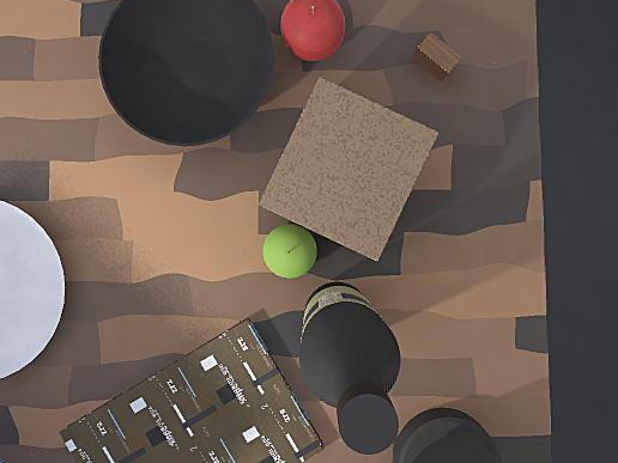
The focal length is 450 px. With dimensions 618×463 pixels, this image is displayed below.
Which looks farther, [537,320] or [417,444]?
[537,320]

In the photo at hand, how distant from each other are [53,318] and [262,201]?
29.1 cm

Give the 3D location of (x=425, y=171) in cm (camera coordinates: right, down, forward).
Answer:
(13.6, -7.0, 52.5)

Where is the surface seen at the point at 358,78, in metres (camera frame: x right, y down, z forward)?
(0.058, -0.180, 0.526)

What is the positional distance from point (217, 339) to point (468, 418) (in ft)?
0.965

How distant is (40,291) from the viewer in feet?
1.709

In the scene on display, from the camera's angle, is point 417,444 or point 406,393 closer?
point 417,444

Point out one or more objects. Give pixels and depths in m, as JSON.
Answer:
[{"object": "box", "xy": [349, 169], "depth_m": 0.429}, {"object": "bottle", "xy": [351, 365], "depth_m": 0.274}, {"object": "block", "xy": [436, 56], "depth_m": 0.496}]

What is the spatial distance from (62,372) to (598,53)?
5.003 feet

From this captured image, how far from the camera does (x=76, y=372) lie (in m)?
0.529

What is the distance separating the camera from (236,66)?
1.715 ft

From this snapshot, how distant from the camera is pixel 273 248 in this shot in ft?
1.560

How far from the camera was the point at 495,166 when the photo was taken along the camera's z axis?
1.721 feet

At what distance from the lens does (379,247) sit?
0.429 m

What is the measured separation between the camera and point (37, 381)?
20.84 inches

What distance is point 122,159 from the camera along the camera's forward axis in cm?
52.9

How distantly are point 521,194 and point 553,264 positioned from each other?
91.1cm
